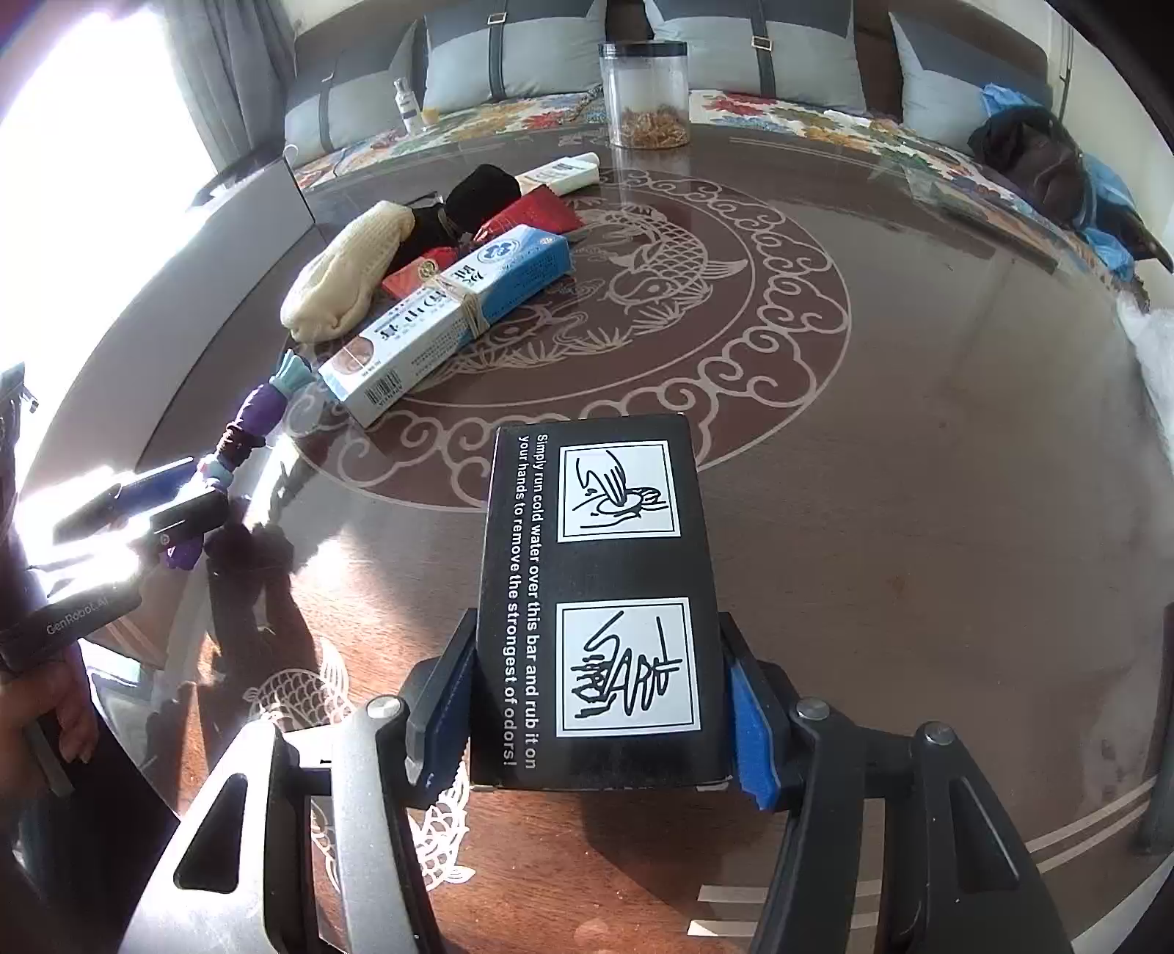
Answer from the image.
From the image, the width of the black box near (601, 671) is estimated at 55 millimeters.
